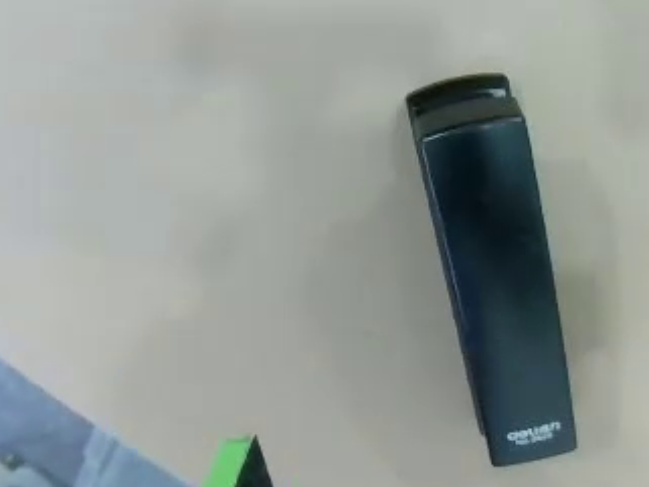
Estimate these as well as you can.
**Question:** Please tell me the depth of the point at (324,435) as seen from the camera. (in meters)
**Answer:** The point at (324,435) sits about 0.259 meters away.

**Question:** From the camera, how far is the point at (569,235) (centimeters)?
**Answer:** Close to 23.1 centimeters.

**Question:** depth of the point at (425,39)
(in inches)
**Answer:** About 8.8 inches from the camera.

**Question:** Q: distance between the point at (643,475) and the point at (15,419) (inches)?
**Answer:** Around 54.0 inches.

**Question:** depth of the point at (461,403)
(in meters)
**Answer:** That's 0.250 meters.

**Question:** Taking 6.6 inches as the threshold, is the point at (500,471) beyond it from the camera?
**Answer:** Yep.

